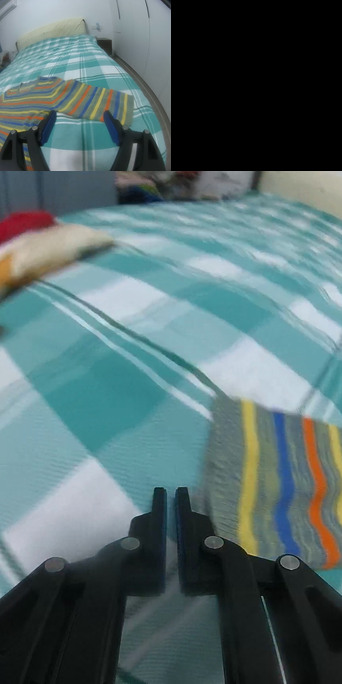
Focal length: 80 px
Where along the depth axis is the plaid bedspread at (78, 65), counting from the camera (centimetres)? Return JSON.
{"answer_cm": 42.3}
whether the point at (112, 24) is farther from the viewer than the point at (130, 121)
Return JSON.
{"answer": true}
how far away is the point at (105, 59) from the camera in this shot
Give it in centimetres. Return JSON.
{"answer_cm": 44.6}
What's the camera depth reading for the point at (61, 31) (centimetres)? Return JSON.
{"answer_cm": 125.5}
